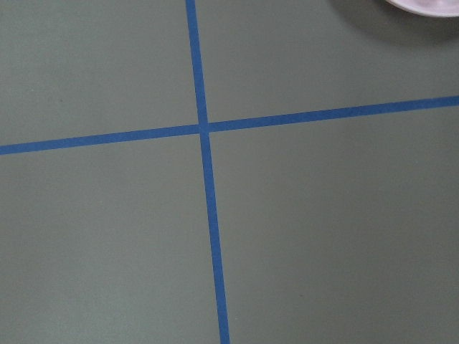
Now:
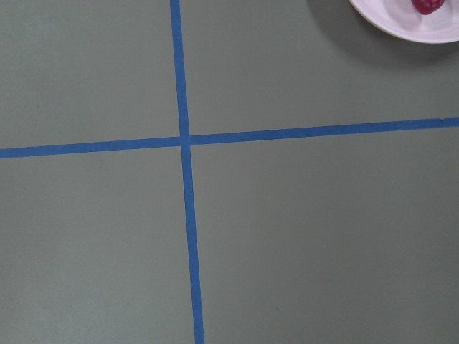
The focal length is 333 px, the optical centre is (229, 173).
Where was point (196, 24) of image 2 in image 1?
[211, 13]
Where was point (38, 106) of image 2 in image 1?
[61, 100]
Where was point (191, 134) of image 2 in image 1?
[209, 121]
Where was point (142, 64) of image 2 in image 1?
[159, 54]
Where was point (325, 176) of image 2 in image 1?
[347, 159]
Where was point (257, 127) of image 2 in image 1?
[275, 111]
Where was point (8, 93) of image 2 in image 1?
[32, 89]
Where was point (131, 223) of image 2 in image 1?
[153, 212]
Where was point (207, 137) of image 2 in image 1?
[225, 123]
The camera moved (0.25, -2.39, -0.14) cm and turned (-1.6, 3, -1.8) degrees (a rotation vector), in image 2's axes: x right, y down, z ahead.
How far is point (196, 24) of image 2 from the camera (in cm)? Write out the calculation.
Match in image 1: (211, 13)
Lens distortion: small
Corrected for the turn = (211, 13) rotated by (1.6, -3, 1.8) degrees = (198, 0)
Disparity in y = 0 - 24 = -24 px
Pixels from centre = 0 - 173 = -173 px
Depth = (focal length · move down - pixels from centre · move ahead) / disparity = (333 · (-2.39) - (-173) · (-0.14)) / (-24) = (-795.87 - 24.22) / (-24) = -820.09 / (-24) = 34.2 cm
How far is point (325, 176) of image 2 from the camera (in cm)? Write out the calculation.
Match in image 1: (347, 159)
Lens distortion: small
Corrected for the turn = (347, 159) rotated by (1.6, -3, 1.8) degrees = (328, 153)
Disparity in y = 153 - 176 = -23 px
Pixels from centre = 153 - 173 = -20 px
Depth = (focal length · move down - pixels from centre · move ahead) / disparity = (333 · (-2.39) - (-20) · (-0.14)) / (-23) = (-795.87 - 2.8) / (-23) = -798.67 / (-23) = 34.7 cm
